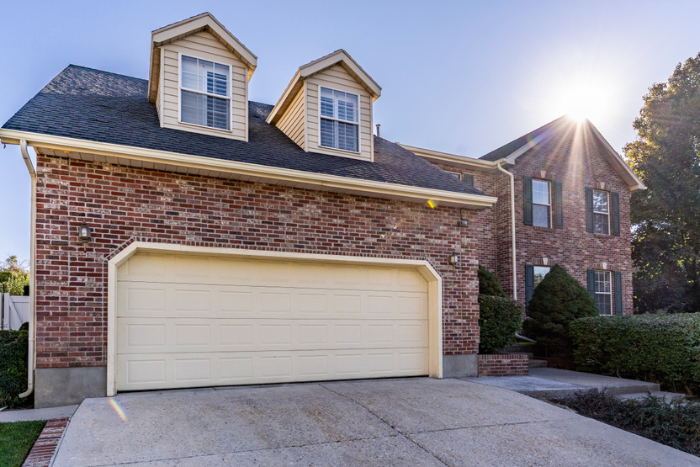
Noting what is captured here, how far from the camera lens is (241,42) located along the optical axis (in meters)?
8.75

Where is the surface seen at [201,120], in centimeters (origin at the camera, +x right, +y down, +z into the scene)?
(-260, -197, 851)

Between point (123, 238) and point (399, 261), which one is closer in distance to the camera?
point (123, 238)

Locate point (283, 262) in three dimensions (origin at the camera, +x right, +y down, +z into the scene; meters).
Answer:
(-1.11, 0.50, 8.15)

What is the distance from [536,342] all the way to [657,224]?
11.0 m

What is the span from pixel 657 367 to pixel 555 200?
715 cm

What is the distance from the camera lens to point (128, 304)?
23.1ft

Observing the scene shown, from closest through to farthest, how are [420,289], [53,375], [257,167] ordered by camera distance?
[53,375], [257,167], [420,289]

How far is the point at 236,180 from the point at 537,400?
18.8 ft

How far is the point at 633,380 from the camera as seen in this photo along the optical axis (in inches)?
370

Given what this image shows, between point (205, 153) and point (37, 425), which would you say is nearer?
point (37, 425)

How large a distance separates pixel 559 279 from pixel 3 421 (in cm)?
1169

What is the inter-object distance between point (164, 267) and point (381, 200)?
3.88 m

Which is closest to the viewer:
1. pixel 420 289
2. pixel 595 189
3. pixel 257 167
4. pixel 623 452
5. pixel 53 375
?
pixel 623 452

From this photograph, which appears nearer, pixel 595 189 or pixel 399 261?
pixel 399 261

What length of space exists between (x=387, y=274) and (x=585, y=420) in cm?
393

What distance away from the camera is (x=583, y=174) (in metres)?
15.9

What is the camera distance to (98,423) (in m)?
5.40

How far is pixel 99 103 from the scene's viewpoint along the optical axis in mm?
8426

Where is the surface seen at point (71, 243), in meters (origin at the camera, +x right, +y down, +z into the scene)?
(-3.82, 0.14, 6.71)

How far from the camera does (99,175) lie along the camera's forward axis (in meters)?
6.95

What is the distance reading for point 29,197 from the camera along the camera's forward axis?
7279mm

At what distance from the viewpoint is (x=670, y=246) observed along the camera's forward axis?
19.2 m
